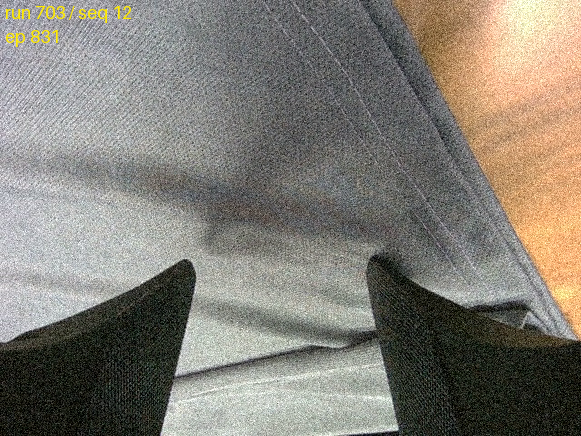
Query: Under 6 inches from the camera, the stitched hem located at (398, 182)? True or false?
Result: true
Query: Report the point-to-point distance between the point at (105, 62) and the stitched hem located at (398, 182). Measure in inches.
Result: 4.0 inches
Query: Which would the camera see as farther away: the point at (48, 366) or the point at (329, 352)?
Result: the point at (329, 352)
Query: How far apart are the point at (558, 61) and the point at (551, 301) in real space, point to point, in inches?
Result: 3.9 inches
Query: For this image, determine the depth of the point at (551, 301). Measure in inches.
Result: 5.6 inches
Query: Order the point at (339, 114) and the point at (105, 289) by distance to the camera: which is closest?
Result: the point at (339, 114)
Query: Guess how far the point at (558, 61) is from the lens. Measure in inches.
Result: 3.4 inches
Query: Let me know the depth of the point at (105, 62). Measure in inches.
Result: 4.3 inches
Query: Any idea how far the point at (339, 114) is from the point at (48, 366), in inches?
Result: 3.7 inches
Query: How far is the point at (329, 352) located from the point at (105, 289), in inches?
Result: 5.3 inches
